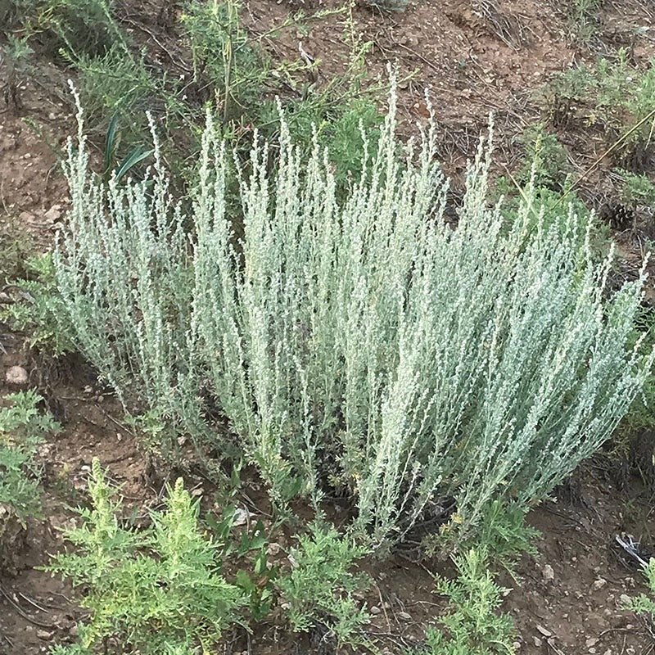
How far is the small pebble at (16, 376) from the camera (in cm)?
249.8
